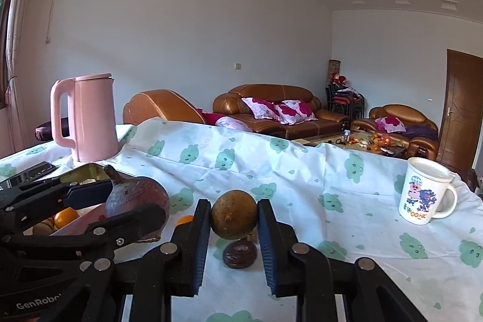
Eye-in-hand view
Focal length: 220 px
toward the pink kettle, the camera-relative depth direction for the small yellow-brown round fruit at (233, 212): farther
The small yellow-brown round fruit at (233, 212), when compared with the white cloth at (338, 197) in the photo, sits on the left.
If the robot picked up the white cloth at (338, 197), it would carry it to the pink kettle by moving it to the left in the frame.
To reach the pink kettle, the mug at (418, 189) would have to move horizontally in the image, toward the left.
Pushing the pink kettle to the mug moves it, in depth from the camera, closer
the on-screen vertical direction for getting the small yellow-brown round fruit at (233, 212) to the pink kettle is up
